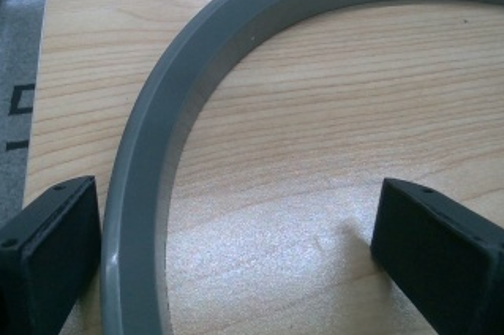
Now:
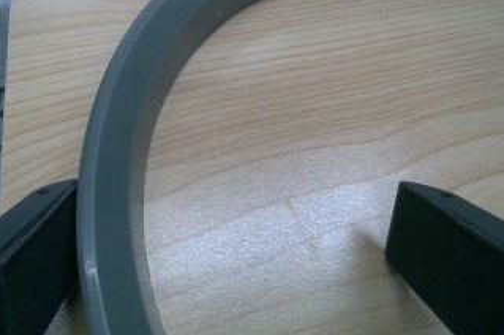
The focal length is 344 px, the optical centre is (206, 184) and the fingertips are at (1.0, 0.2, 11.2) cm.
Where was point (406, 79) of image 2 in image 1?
[444, 117]
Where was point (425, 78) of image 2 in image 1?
[465, 116]
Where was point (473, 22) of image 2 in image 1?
out of view
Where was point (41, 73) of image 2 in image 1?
[70, 90]
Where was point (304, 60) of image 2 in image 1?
[337, 92]
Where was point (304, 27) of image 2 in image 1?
[338, 56]
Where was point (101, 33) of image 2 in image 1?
[131, 52]
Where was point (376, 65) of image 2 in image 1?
[413, 100]
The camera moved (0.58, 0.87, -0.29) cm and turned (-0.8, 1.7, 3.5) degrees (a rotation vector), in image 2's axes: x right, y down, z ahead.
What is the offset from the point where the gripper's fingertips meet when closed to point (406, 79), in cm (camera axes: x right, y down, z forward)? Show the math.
In image 1: (444, 117)
Lens distortion: small
With the camera's turn undone = (444, 117) rotated by (0.8, -1.7, -3.5) degrees = (425, 99)
Disparity in y = 99 - 79 = 20 px
Pixels from centre = 99 - 184 = -85 px
Depth = (focal length * move down - pixels from centre * move ahead) / disparity = (344 * 0.87 - (-85) * (-0.29)) / 20 = (299.28 - 24.65) / 20 = 274.63 / 20 = 13.7 cm
Right of the camera = (x - centre x) * depth / focal length = (406 - 206) * 13.7 / 344 = 8.0 cm
Down from the camera = (y - centre y) * depth / focal length = (79 - 184) * 13.7 / 344 = -4.2 cm
Offset = (right, down, depth) - fingertips = (8.0, -4.2, 13.7) - (1.0, 0.2, 11.2) = (7.0, -4.4, 2.5) cm
Between the fingers? no
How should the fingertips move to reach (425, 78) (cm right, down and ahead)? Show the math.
In image 1: (465, 116)
Lens distortion: small
With the camera's turn undone = (465, 116) rotated by (0.8, -1.7, -3.5) degrees = (445, 97)
Disparity in x = 445 - 425 = 20 px
Pixels from centre = 445 - 206 = 239 px
Depth = (focal length * move right - pixels from centre * move ahead) / disparity = (344 * 0.58 - 239 * (-0.29)) / 20 = (199.52 - (-69.31)) / 20 = 268.83 / 20 = 13.4 cm
Right of the camera = (x - centre x) * depth / focal length = (425 - 206) * 13.4 / 344 = 8.5 cm
Down from the camera = (y - centre y) * depth / focal length = (78 - 184) * 13.4 / 344 = -4.1 cm
Offset = (right, down, depth) - fingertips = (8.5, -4.1, 13.4) - (1.0, 0.2, 11.2) = (7.5, -4.3, 2.2) cm
Between the fingers? no
